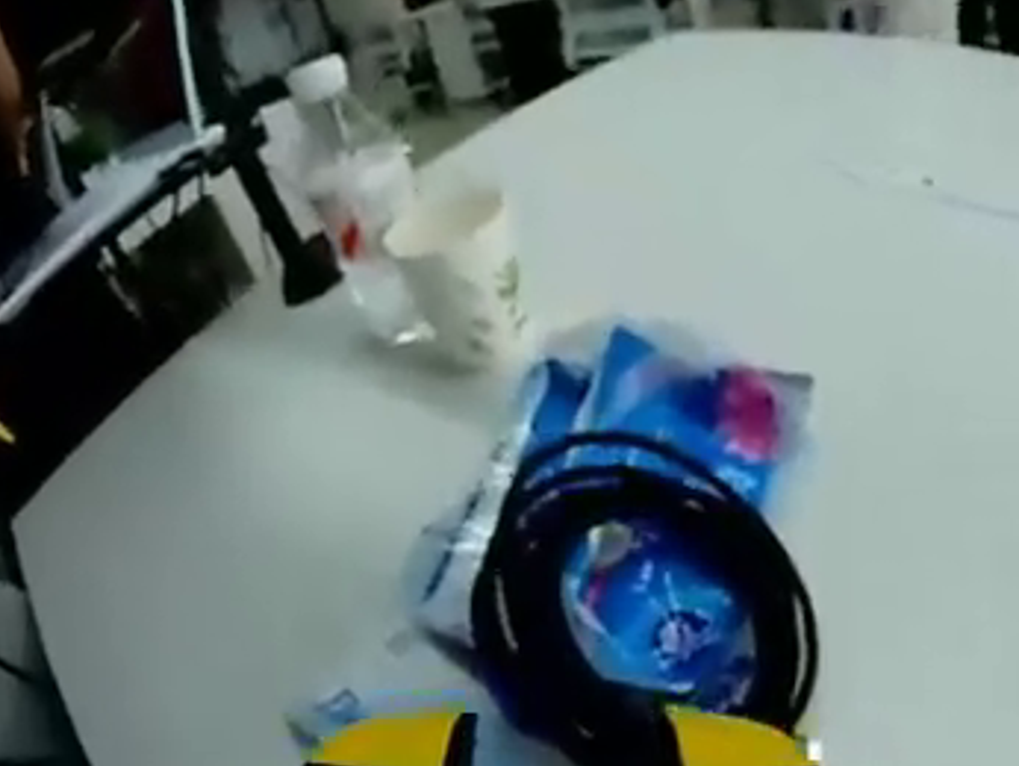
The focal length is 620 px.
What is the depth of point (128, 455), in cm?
39.1
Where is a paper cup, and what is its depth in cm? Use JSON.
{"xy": [449, 263], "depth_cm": 28.9}
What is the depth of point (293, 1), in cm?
405.8
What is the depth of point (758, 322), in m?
0.31
